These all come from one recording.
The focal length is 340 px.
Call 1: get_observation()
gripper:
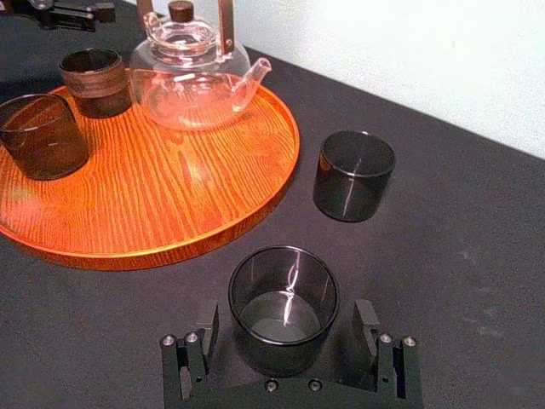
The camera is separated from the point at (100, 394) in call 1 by 0.207 meters.
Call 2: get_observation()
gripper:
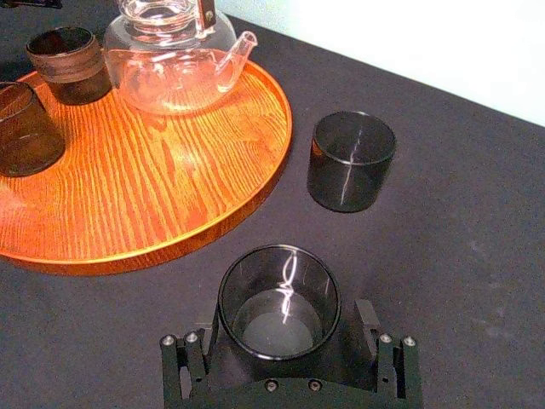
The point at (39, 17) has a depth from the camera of 0.548 meters.
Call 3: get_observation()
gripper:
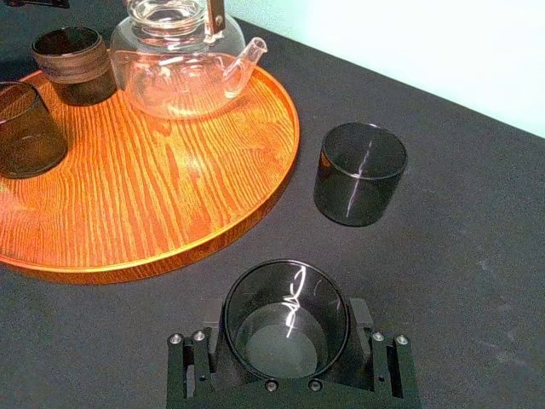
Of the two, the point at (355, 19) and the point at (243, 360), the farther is the point at (355, 19).
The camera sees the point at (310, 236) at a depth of 0.274 meters.
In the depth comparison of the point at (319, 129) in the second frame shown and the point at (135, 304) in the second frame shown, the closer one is the point at (135, 304) in the second frame shown.
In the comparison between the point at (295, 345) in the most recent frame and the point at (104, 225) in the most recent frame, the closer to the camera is the point at (295, 345) in the most recent frame.
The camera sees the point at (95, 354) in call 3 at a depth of 0.212 meters.
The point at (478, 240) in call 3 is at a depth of 0.273 meters.
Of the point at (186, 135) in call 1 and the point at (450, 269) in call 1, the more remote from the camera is the point at (186, 135) in call 1.
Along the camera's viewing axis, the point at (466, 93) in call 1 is 0.415 meters out.
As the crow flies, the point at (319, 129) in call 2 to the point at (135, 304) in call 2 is 0.194 meters.
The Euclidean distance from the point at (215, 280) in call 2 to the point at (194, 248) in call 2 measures 0.032 meters.
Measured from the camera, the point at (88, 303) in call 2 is 0.236 meters away.
